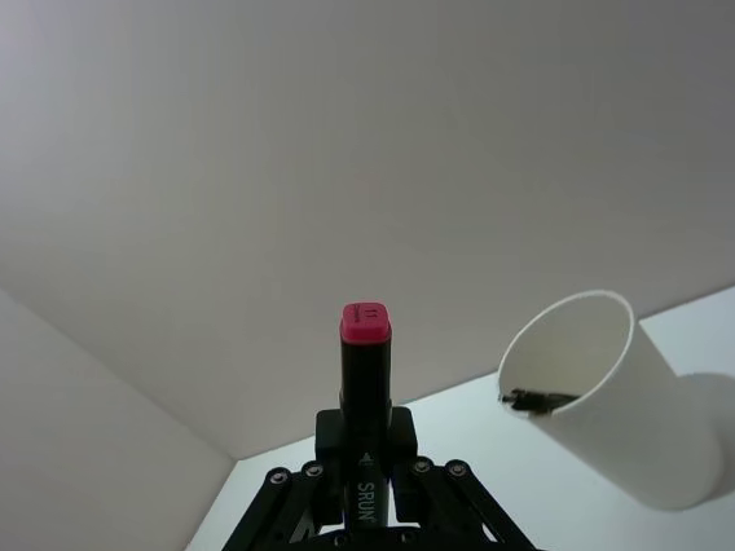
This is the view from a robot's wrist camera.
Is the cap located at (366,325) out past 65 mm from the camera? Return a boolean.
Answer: true
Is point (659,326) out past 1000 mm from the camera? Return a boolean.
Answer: false
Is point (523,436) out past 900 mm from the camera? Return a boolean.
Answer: false
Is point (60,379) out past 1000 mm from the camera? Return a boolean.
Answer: false
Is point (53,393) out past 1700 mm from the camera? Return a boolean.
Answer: false
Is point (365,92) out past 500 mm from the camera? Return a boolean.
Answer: false
